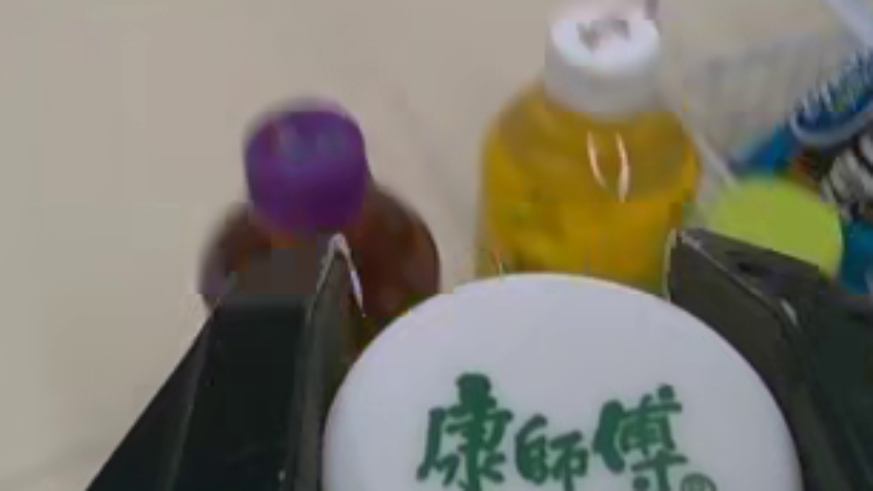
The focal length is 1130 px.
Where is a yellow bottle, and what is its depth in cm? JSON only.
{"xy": [589, 158], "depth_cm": 30.0}
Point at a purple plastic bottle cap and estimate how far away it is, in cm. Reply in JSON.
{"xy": [303, 149], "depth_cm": 26.3}
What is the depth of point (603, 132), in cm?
29.8
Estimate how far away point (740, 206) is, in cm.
24.5
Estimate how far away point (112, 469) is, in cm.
6.7
